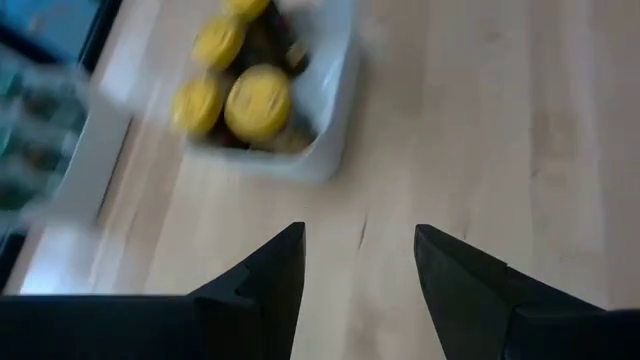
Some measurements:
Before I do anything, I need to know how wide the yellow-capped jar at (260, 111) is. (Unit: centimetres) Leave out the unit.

5.0

